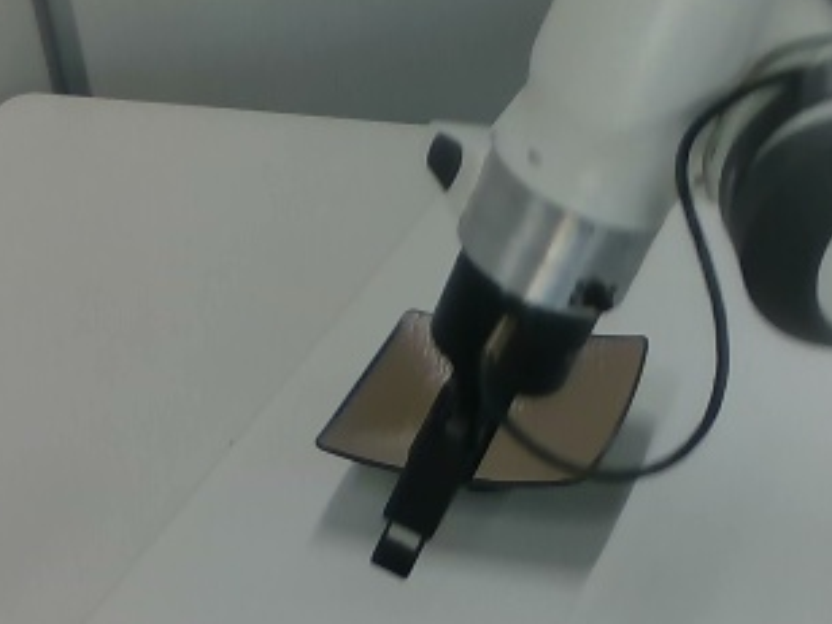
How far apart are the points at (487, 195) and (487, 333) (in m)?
0.065
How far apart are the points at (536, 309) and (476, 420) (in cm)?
6.1
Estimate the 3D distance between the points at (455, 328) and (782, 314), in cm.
16.2
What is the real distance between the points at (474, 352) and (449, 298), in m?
0.029
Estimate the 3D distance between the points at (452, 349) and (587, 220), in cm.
10.0
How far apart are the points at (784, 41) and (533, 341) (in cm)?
17.2
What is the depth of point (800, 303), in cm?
67.3
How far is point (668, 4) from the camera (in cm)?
66.4
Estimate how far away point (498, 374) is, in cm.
77.8
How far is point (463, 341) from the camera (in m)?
0.777
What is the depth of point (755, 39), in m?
0.693
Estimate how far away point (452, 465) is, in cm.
77.2
